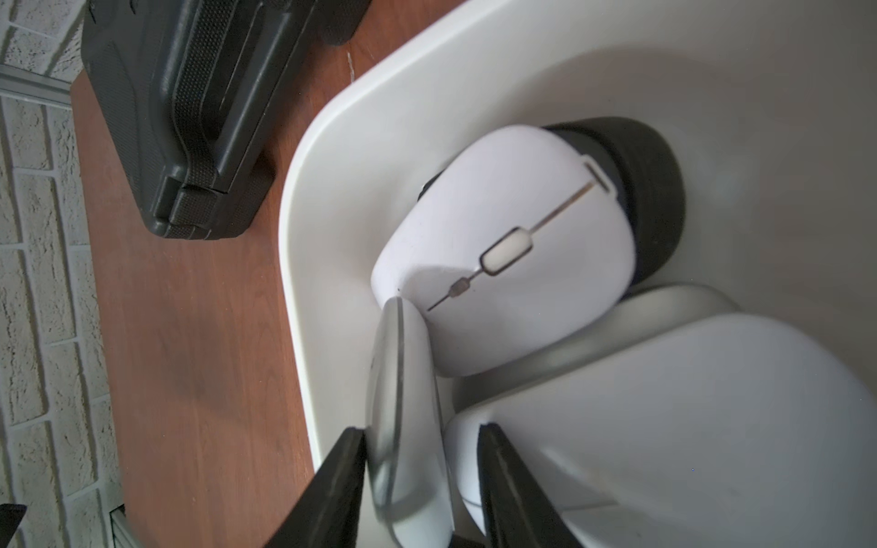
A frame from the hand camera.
Which way to the mouse located at (x=507, y=255) from the tool tip, left or right?
right
If the hand keeps moving straight where it points, how far until the fingertips are level with the mouse located at (x=507, y=255) (inches)?
0.6 inches
Relative to the claw's center line in the wrist camera, how far up or down is the mouse located at (x=507, y=255) (inches)?
2.1 inches up
